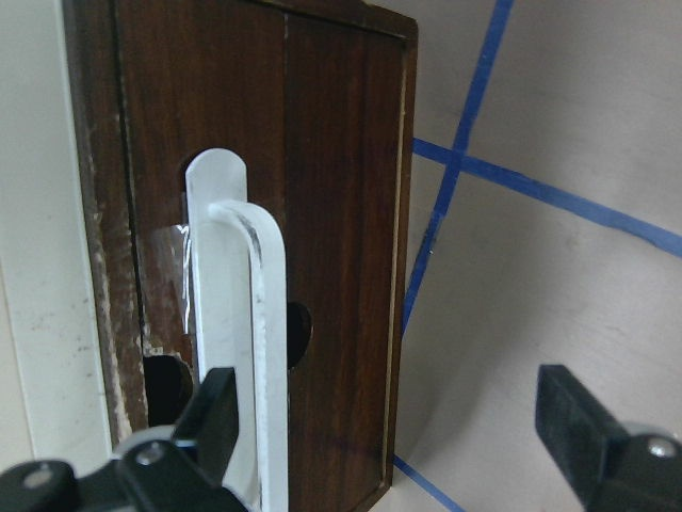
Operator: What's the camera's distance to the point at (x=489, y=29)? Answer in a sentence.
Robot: The camera is separated from the point at (x=489, y=29) by 277 mm.
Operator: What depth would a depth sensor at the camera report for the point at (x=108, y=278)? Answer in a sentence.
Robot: From the lens, the point at (x=108, y=278) is about 180 mm away.
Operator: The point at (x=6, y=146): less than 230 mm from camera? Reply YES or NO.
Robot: YES
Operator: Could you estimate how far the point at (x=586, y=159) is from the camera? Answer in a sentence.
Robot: The point at (x=586, y=159) lies at roughly 261 mm from the camera.
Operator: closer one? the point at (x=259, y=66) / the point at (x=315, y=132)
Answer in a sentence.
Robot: For the point at (x=259, y=66) versus the point at (x=315, y=132), closer to the camera is the point at (x=259, y=66).
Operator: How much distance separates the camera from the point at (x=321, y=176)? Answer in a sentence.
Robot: The distance between the lens and the point at (x=321, y=176) is 262 mm.
